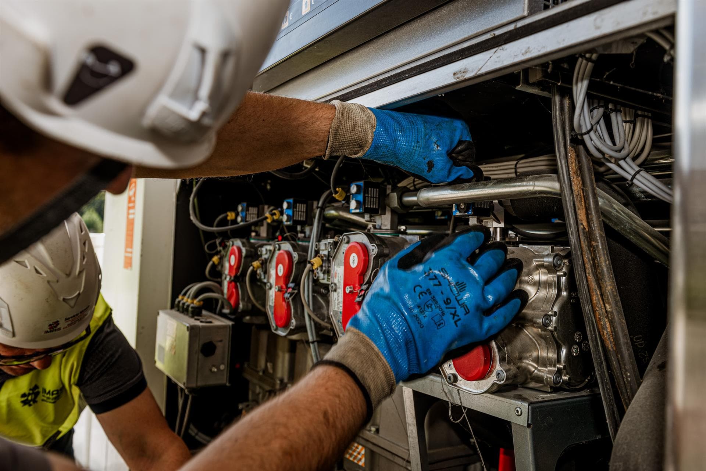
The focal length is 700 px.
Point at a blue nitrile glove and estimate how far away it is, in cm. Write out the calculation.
Pixel: (429, 309)
Opposite edges: (346, 368), (505, 252)
Span in the image = sqrt((505 - 346)**2 + (368 - 252)**2) = 197 px
Actual span ~ 23.6 cm
Depth = focal length * actual span / span in the image = 700 * 23.6 / 197 = 83.9 cm
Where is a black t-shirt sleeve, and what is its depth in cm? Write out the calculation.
Pixel: (110, 370)
Opposite edges: (109, 410), (111, 316)
Span in the image = sqrt((111 - 109)**2 + (410 - 316)**2) = 94 px
Actual span ~ 18.2 cm
Depth = focal length * actual span / span in the image = 700 * 18.2 / 94 = 135.5 cm
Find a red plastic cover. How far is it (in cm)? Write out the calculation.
Pixel: (353, 279)
Opposite edges: (344, 329), (357, 242)
Span in the image = sqrt((357 - 344)**2 + (329 - 242)**2) = 88 px
Actual span ~ 14.3 cm
Depth = focal length * actual span / span in the image = 700 * 14.3 / 88 = 113.8 cm
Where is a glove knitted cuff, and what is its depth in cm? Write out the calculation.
Pixel: (363, 365)
Opposite edges: (341, 337), (389, 395)
Span in the image = sqrt((389 - 341)**2 + (395 - 337)**2) = 75 px
Actual span ~ 8.6 cm
Depth = focal length * actual span / span in the image = 700 * 8.6 / 75 = 80.3 cm
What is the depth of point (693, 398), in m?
0.521
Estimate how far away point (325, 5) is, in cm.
94.8
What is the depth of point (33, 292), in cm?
109.8
